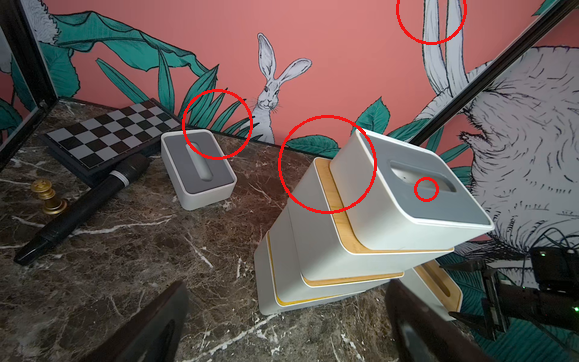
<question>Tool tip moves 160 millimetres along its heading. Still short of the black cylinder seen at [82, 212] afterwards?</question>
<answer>yes</answer>
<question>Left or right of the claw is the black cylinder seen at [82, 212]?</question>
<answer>left</answer>
